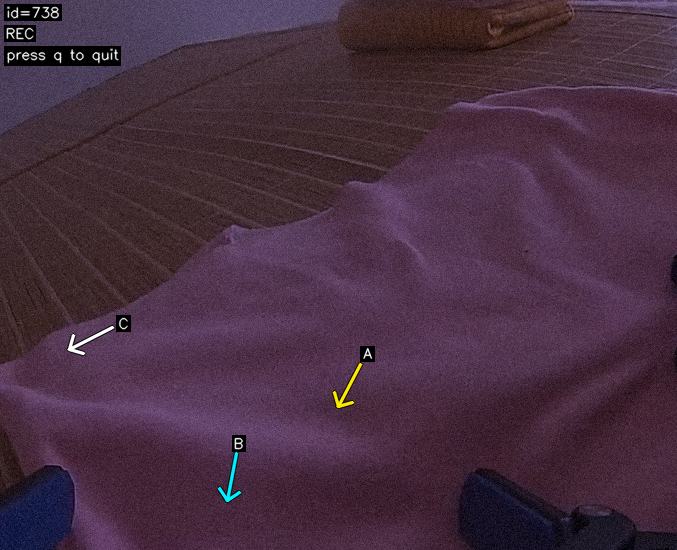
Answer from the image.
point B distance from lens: 6in
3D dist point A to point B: 2in
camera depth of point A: 7in
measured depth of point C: 9in
